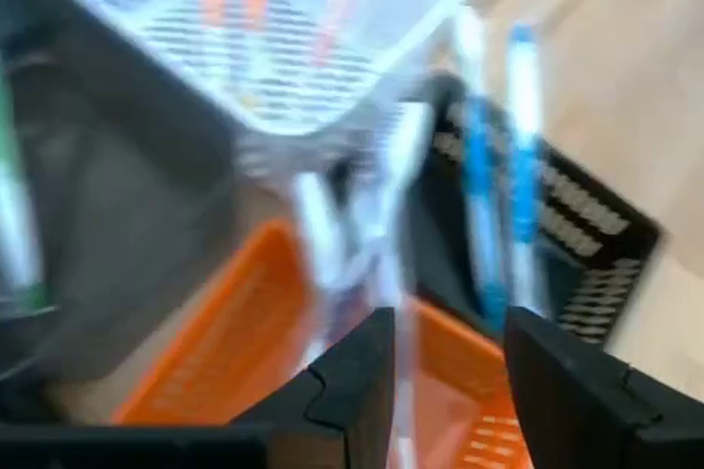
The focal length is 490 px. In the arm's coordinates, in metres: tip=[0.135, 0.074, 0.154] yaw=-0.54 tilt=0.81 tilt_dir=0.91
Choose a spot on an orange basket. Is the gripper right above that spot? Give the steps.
Orange basket: at (226, 366)
Going straight down, the gripper lands at: (382, 406)
Gap right in the picture ~ -0.078 m
Gap up in the picture ~ 0.016 m
Picture right, in the arm's axes = (cos(yaw), sin(yaw)) = (cos(-0.54), sin(-0.54)) = (0.858, -0.514)
Picture up, in the arm's axes = (-sin(yaw), cos(yaw)) = (0.514, 0.858)
Move = gap right * picture right + gap up * picture up = -0.078 * (0.858, -0.514) + 0.016 * (0.514, 0.858) = (-0.059, 0.054) m
Target = tip + move = (0.135, 0.074) + (-0.059, 0.054) = (0.076, 0.128) m
Length of the move = sqrt((-0.059)**2 + 0.054**2) = 0.080 m
Lined up (within 0.02 m)? 0.080 >= 0.02, so no
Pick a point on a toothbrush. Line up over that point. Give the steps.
Toothbrush: at (470, 39)
Going straight down, the gripper lands at: (382, 406)
Gap right in the picture ~ 0.038 m
Gap up in the picture ~ 0.186 m
Picture right, in the arm's axes = (cos(yaw), sin(yaw)) = (cos(-0.54), sin(-0.54)) = (0.858, -0.514)
Picture up, in the arm's axes = (-sin(yaw), cos(yaw)) = (0.514, 0.858)
Move = gap right * picture right + gap up * picture up = 0.038 * (0.858, -0.514) + 0.186 * (0.514, 0.858) = (0.128, 0.140) m
Target = tip + move = (0.135, 0.074) + (0.128, 0.140) = (0.263, 0.214) m
Length of the move = sqrt(0.128**2 + 0.140**2) = 0.190 m
Lined up before moving (within 0.02 m)? 0.190 >= 0.02, so no
